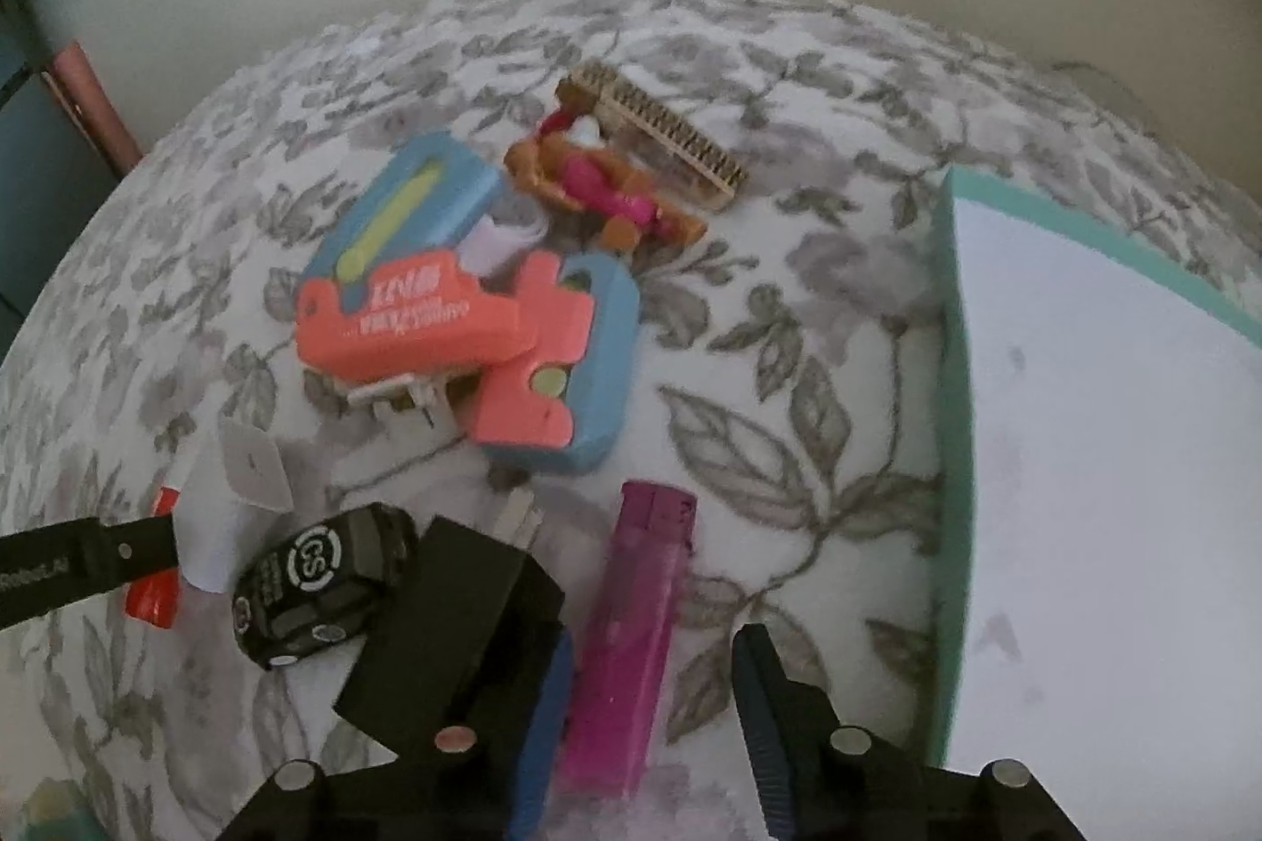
Prompt: Is the purple lighter at pixel x=633, y=641 slimmer than 50 millimetres?
Options: No | Yes
Response: Yes

Prompt: Which way, closer to the camera or farther from it, must the wooden comb at pixel x=668, y=133 be carried to arrive at the black charger plug at pixel x=450, y=632?
Options: farther | closer
Response: closer

Prompt: What vertical direction in the picture is the black charger plug at pixel x=450, y=632 from the wooden comb at pixel x=668, y=133, up or down?
Options: down | up
Response: down

Prompt: Holding the camera still, in which sideways direction must the black toy car at pixel x=326, y=583 be moved to be centred in the image?
Options: left | right
Response: right

Prompt: Measured against the black charger plug at pixel x=450, y=632, does the wooden comb at pixel x=668, y=133 sit left or right in the frame?
Options: left | right
Response: right

Prompt: camera frame: the location of the wooden comb at pixel x=668, y=133 relative to the mint-rimmed white tray at pixel x=962, y=417, as left/right, up/down, forward/back distances?
Options: left by 75 millimetres, then down by 113 millimetres, then forward by 45 millimetres | right by 75 millimetres, then up by 113 millimetres, then forward by 45 millimetres | left by 75 millimetres, then up by 113 millimetres, then forward by 45 millimetres | right by 75 millimetres, then down by 113 millimetres, then forward by 45 millimetres
Response: left by 75 millimetres, then up by 113 millimetres, then forward by 45 millimetres

Prompt: To get to the black toy car at pixel x=326, y=583, must the purple lighter at pixel x=633, y=641 move right or left in the picture?
Options: left | right
Response: left

